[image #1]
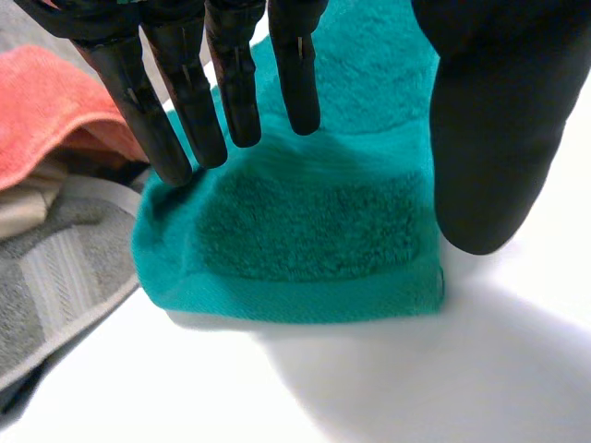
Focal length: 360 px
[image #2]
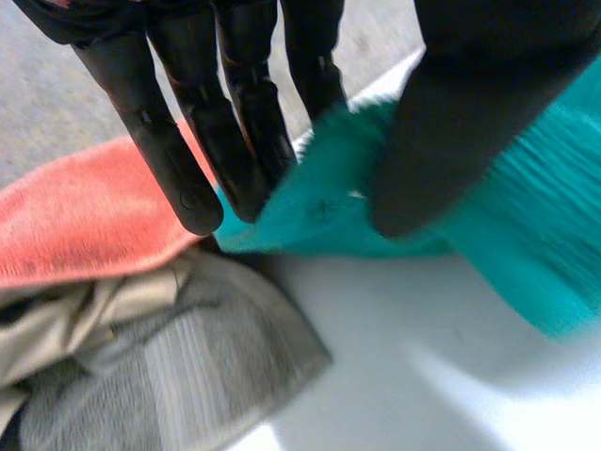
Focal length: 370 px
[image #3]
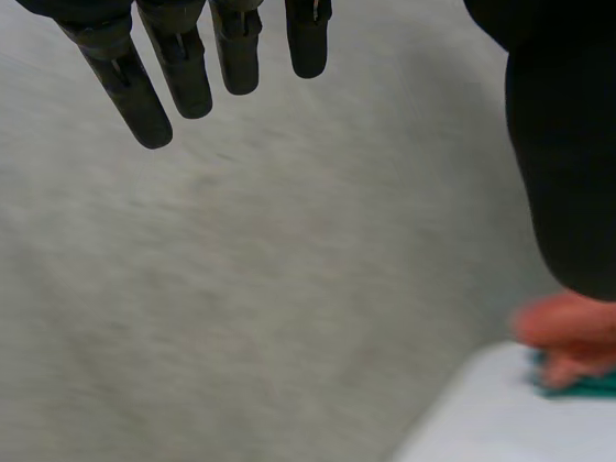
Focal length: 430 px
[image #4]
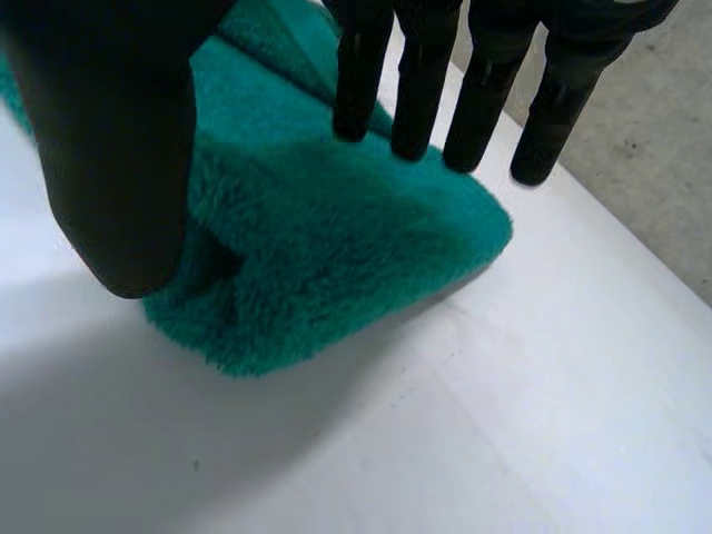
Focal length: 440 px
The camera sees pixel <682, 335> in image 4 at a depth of 40.0 cm.
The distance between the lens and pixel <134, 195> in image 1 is 28.4 cm.
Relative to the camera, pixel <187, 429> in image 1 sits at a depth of 15.0 cm.
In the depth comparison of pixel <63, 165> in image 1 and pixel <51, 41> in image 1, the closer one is pixel <63, 165> in image 1.
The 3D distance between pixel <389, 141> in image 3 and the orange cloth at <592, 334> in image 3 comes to 61.7 cm.
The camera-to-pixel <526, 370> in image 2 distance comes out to 15.2 cm.
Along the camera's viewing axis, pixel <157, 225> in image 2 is 24.5 cm out.
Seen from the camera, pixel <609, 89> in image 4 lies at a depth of 57.4 cm.
